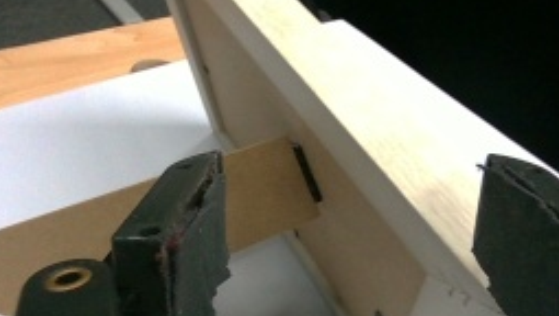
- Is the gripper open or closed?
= The gripper is open.
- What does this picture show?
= A close-up from a gripper's camera shows its two dark jaws in front of a pale wooden frame standing on a white surface, with a flat brown strut joined to its back.
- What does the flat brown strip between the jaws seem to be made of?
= It seems to be made of cardboard or fibreboard.
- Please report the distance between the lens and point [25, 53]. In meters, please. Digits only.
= 0.435
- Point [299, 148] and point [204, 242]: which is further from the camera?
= point [299, 148]
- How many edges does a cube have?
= Twelve edges.
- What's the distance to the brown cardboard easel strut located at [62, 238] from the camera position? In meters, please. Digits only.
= 0.231
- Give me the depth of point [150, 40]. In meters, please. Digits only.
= 0.494
